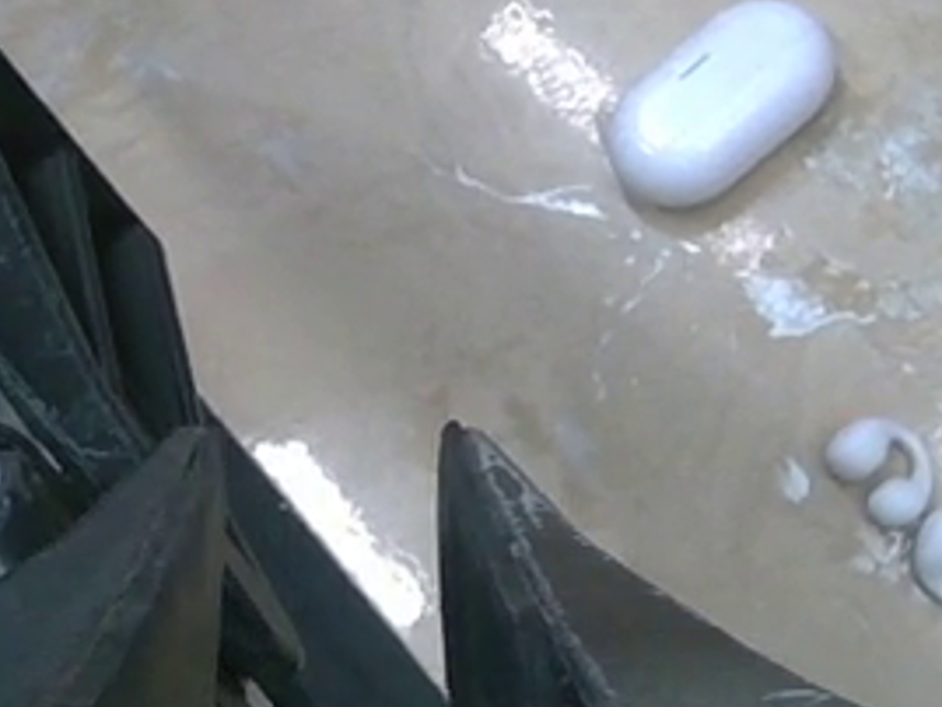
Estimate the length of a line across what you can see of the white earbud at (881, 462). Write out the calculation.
Real size ~ 2.8 cm
Edges: (850, 425), (925, 514)
Size in the image = sqrt((925 - 850)**2 + (514 - 425)**2) = 116 px
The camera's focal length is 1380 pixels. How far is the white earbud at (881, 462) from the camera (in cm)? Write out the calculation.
Depth = focal length * real size / size in the image = 1380 * 2.8 / 116 = 33.3 cm
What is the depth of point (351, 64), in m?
0.44
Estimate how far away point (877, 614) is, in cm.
34.4
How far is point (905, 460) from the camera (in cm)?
34.9
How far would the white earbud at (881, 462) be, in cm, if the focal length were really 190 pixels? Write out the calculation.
Depth = focal length * real size / size in the image = 190 * 2.8 / 116 = 4.6 cm
